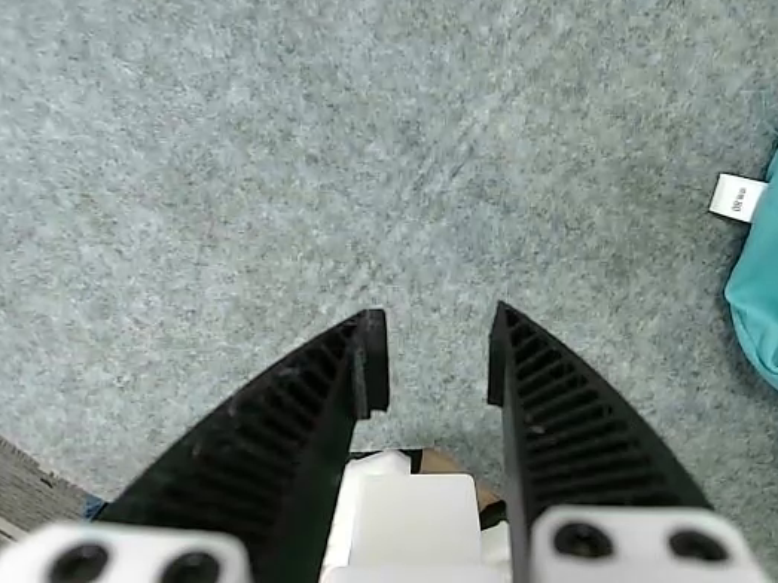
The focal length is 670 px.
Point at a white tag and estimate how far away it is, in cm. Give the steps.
Position in the image: (737, 198)
Edge pixels: (730, 217), (743, 178)
Size in pixels = sqrt((743 - 730)**2 + (217 - 178)**2) = 41 px
Actual size ~ 1.4 cm
Depth = focal length * actual size / size in pixels = 670 * 1.4 / 41 = 22.9 cm
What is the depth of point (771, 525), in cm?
26.9
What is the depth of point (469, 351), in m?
0.252
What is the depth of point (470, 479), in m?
0.257
